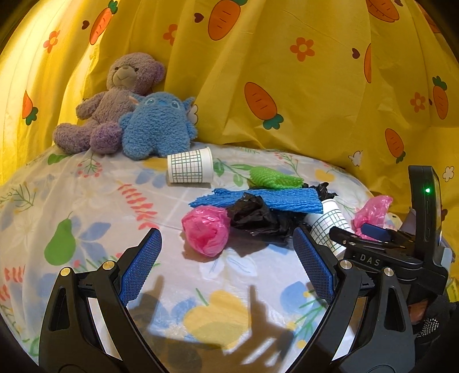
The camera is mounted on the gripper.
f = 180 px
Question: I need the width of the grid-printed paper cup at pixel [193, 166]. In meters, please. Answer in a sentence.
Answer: Edge to edge, the grid-printed paper cup at pixel [193, 166] spans 0.055 m.

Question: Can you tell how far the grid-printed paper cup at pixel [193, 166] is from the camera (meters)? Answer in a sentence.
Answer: The distance between the lens and the grid-printed paper cup at pixel [193, 166] is 0.291 m.

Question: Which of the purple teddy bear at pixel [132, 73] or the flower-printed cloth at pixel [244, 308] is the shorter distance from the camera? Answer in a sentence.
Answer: Between the purple teddy bear at pixel [132, 73] and the flower-printed cloth at pixel [244, 308], the one more in the foreground is the flower-printed cloth.

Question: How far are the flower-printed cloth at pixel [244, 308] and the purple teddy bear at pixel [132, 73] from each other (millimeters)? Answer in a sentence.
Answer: distance from the flower-printed cloth at pixel [244, 308] to the purple teddy bear at pixel [132, 73] is roughly 579 mm

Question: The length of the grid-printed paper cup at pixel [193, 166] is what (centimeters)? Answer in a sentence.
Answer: The real-world length of the grid-printed paper cup at pixel [193, 166] comes to approximately 7.8 cm.

